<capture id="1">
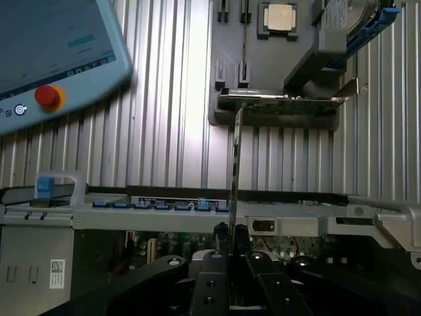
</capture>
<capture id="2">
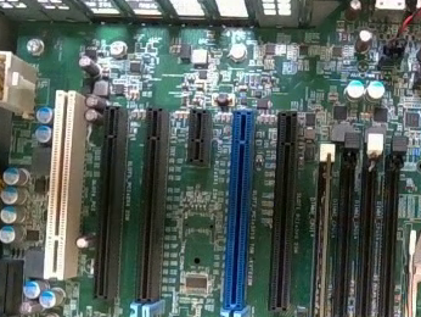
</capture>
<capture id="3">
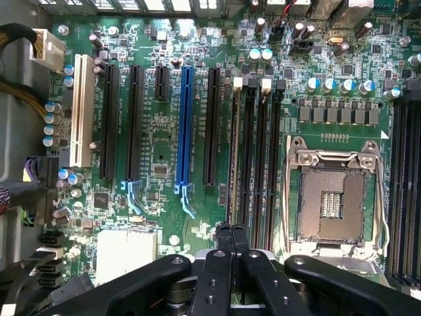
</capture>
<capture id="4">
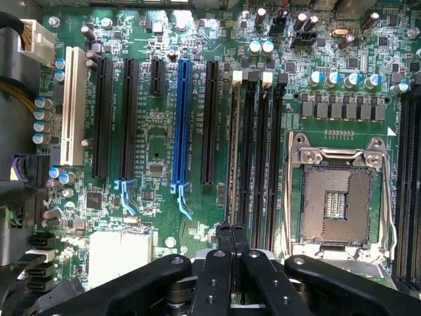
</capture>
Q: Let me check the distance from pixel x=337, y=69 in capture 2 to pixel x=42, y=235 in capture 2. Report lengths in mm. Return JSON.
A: {"estimate_mm": 161}
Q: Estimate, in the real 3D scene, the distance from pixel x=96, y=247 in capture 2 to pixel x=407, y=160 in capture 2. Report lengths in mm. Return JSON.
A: {"estimate_mm": 147}
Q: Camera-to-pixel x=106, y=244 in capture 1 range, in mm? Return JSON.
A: {"estimate_mm": 312}
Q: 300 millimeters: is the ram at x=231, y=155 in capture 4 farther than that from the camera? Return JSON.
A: {"estimate": false}
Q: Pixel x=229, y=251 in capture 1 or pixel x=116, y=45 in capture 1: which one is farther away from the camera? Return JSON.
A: {"estimate": "pixel x=116, y=45 in capture 1"}
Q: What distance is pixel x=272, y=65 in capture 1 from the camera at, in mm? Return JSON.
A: {"estimate_mm": 408}
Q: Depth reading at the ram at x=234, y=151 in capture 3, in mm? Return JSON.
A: {"estimate_mm": 200}
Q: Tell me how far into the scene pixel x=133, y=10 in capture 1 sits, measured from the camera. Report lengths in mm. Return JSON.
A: {"estimate_mm": 419}
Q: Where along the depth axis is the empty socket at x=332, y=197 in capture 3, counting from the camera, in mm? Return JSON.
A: {"estimate_mm": 198}
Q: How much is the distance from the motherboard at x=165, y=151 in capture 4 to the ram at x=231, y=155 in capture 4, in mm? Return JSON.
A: {"estimate_mm": 50}
